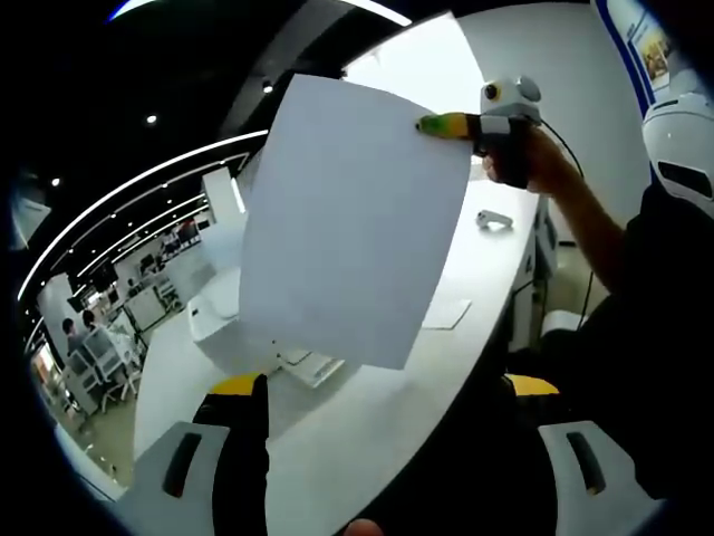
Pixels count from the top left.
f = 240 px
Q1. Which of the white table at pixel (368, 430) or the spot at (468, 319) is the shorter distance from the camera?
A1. white table at pixel (368, 430)

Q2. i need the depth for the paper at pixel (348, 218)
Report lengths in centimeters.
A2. 21.1

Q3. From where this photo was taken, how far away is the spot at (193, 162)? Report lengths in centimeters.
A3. 335.8

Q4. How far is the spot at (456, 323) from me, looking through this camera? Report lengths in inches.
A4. 13.6

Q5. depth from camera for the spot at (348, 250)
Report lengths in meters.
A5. 0.219

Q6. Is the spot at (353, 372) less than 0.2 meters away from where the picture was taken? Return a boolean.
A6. false

